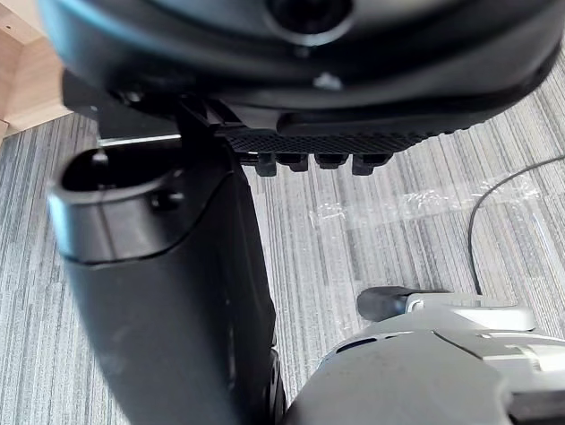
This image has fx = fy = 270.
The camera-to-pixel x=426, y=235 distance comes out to 57.8 centimeters.
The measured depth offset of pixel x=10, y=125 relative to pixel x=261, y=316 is 97.0 centimeters.
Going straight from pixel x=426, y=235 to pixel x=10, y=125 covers 147.3 centimeters.
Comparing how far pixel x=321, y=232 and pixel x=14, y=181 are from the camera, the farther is pixel x=14, y=181.
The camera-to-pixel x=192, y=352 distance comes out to 5.0 centimeters.
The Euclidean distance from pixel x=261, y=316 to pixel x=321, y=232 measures 58.7 centimeters.
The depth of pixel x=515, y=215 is 53.8 centimeters.
